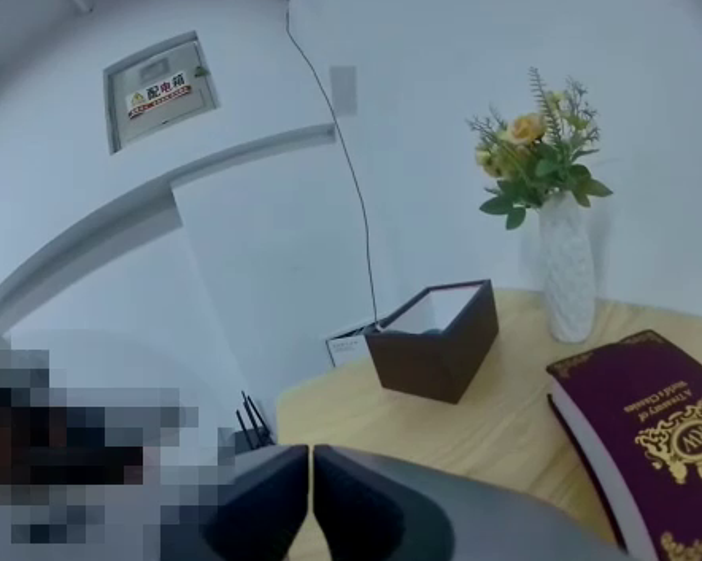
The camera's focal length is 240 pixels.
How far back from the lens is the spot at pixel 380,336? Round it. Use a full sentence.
The camera sees the spot at pixel 380,336 at a depth of 32 cm.

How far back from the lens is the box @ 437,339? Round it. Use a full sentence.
The camera sees the box @ 437,339 at a depth of 26 cm.

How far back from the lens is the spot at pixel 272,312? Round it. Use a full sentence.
The camera sees the spot at pixel 272,312 at a depth of 83 cm.

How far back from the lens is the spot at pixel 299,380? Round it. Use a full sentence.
The camera sees the spot at pixel 299,380 at a depth of 85 cm.

